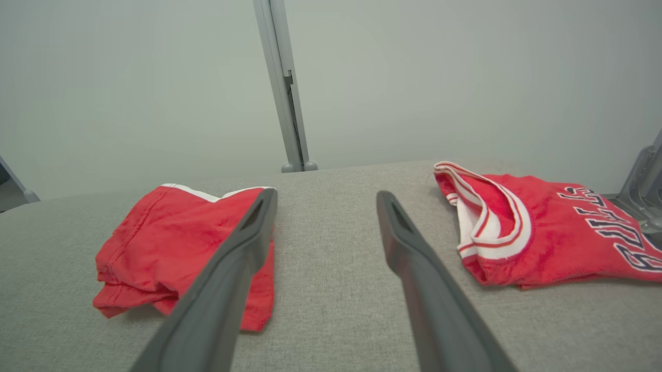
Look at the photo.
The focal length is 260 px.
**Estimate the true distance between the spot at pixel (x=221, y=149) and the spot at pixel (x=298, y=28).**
around 39.6 cm

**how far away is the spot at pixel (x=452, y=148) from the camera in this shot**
around 71.7 cm

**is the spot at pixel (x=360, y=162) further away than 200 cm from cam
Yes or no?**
no

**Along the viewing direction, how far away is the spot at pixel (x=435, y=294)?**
around 6.5 cm

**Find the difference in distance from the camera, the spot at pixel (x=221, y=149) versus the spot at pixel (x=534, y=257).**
around 52.8 cm

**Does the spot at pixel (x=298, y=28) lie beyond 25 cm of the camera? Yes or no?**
yes

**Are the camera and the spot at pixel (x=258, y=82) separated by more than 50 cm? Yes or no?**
yes

